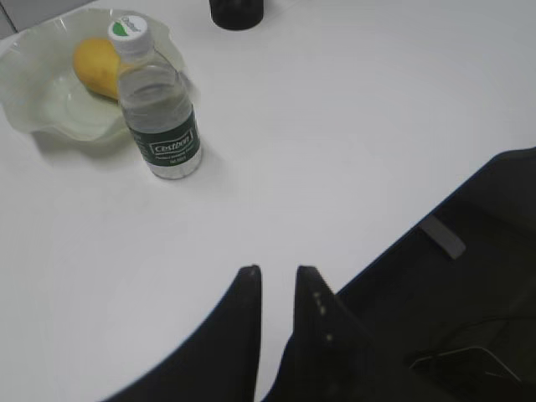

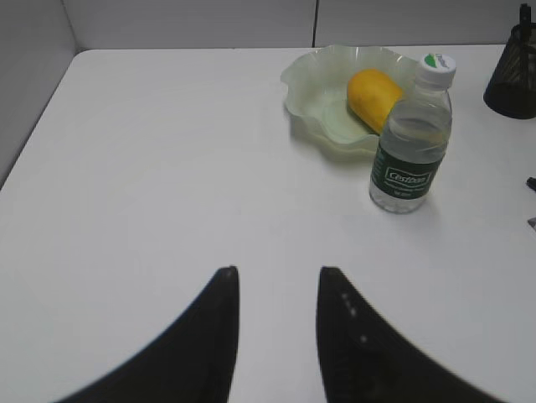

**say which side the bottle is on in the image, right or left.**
right

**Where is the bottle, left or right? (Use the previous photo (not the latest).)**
left

